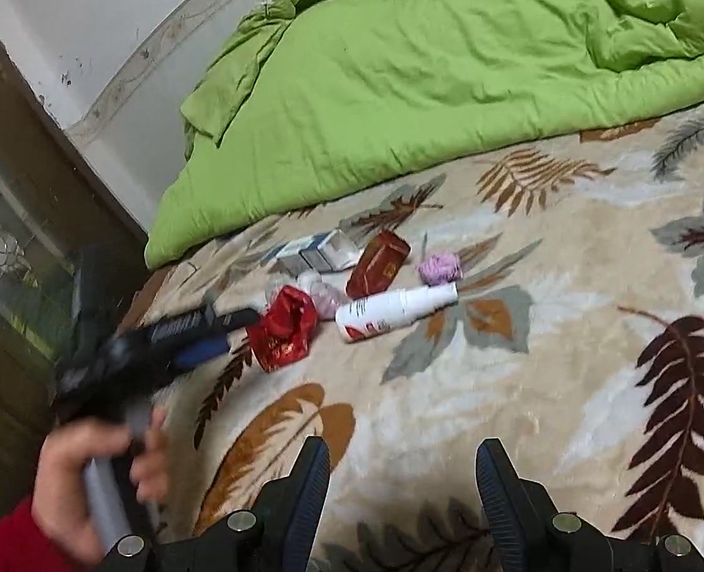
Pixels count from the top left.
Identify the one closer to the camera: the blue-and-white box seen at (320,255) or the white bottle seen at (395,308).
The white bottle

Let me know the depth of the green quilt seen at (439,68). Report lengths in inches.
Approx. 20.0 inches

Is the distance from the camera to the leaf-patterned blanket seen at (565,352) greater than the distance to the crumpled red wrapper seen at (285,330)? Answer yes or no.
No

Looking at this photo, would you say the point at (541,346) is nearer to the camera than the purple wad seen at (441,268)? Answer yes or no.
Yes

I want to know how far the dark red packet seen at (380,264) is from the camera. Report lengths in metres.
Approx. 0.347 metres

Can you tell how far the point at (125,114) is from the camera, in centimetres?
Approx. 100.3 centimetres

